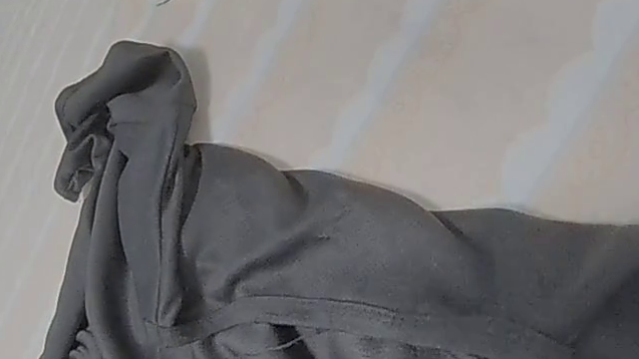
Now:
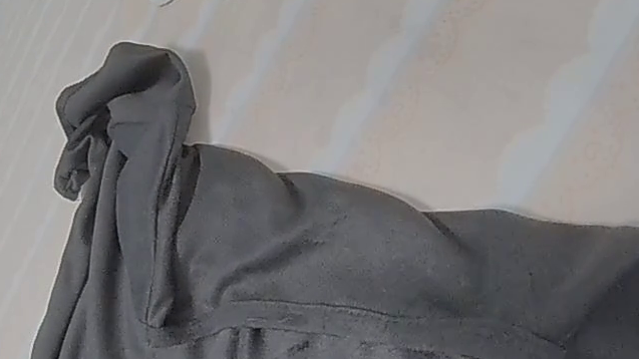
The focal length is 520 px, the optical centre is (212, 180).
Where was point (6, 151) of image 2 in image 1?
[6, 152]
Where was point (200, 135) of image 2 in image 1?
[201, 134]
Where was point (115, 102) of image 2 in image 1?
[115, 102]
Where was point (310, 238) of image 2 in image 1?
[315, 233]
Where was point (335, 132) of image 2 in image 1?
[338, 131]
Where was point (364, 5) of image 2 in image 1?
[365, 2]
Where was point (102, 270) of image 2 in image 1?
[105, 270]
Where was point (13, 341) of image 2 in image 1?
[18, 342]
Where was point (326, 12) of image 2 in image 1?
[327, 9]
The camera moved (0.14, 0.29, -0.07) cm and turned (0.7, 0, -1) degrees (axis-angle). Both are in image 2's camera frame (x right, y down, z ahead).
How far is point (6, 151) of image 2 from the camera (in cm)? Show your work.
In image 1: (6, 152)
Lens distortion: too large to triangulate
Depth by eye: about 62.0 cm
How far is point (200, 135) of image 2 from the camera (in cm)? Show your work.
In image 1: (201, 134)
Lens distortion: small
Without the rotation = (201, 134) rotated by (-0.7, 0, 1) degrees = (202, 140)
Disparity in y = 140 - 135 = 5 px, too small to triangulate
Depth by eye: about 30.6 cm
